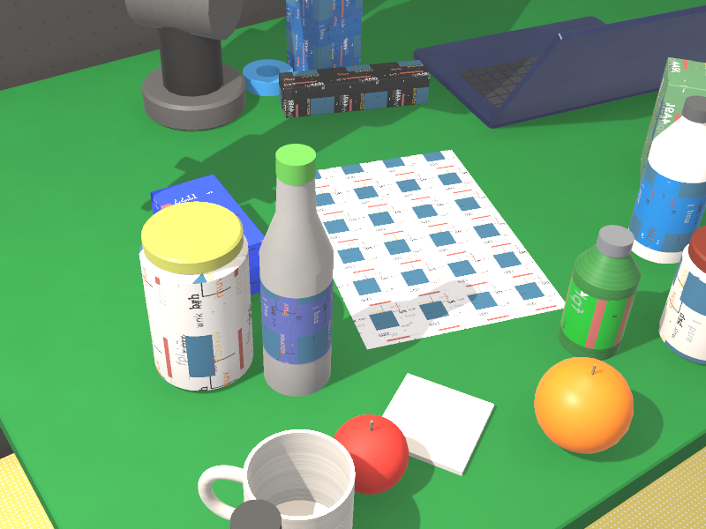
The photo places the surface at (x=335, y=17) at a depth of 117.4 cm.
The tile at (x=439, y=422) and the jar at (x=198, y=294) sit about 23.1 cm from each other.
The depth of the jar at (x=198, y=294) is 73.6 cm.
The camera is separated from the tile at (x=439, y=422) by 78.8 cm.
